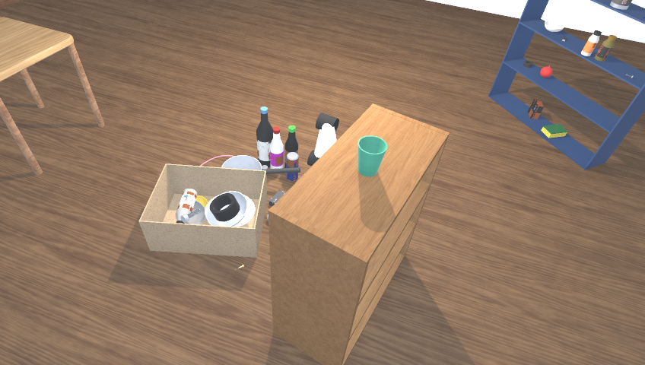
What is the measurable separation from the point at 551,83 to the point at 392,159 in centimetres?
159.1

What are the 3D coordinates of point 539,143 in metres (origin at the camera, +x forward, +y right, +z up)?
(2.149, 1.167, 0.210)

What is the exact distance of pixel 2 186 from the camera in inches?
65.87

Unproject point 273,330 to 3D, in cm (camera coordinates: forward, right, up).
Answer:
(129.4, -15.9, -47.8)

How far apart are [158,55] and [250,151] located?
3.702 ft

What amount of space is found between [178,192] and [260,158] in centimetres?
38.7

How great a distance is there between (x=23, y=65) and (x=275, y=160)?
1028 mm

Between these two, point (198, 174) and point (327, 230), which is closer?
point (327, 230)

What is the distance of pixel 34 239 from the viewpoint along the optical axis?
1.497m

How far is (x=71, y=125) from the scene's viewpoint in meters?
1.992

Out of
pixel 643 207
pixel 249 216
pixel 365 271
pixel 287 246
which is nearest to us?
pixel 365 271

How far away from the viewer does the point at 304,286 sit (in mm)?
1005

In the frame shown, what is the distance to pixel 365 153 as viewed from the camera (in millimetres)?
931

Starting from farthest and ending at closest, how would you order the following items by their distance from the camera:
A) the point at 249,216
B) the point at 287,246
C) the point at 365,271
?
the point at 249,216, the point at 287,246, the point at 365,271

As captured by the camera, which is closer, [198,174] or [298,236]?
[298,236]

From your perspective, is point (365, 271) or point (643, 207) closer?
point (365, 271)

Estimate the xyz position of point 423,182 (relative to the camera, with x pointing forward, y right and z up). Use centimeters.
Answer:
(127.1, 32.0, -0.1)

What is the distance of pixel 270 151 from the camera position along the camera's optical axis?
1.777 metres

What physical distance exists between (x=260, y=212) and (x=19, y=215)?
95.8 cm

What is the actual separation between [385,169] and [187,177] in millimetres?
948

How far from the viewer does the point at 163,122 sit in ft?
6.758

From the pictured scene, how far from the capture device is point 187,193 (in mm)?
1519

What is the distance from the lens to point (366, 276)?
101.0 centimetres
